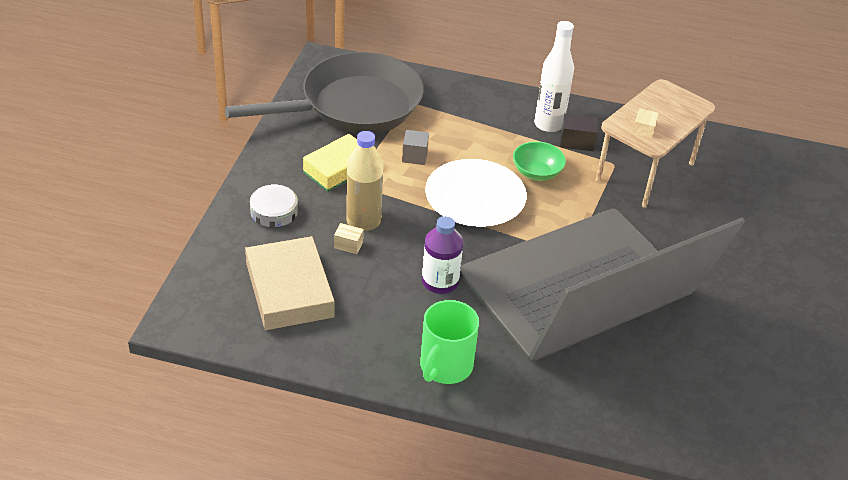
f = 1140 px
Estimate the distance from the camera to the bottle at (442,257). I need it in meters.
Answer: 1.88 m
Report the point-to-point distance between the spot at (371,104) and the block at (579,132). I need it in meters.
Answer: 0.42 m
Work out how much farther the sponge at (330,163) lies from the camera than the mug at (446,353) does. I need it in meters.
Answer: 0.36 m
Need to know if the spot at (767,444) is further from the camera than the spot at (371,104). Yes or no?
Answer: no
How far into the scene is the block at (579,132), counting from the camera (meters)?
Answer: 2.21 m
